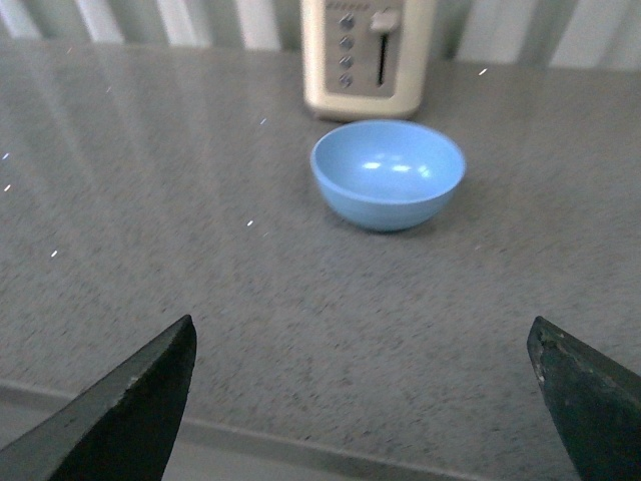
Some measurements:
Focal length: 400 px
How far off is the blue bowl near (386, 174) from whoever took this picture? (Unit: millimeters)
I'd say 414 mm.
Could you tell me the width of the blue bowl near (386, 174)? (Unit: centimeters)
Probably around 12.3 cm.
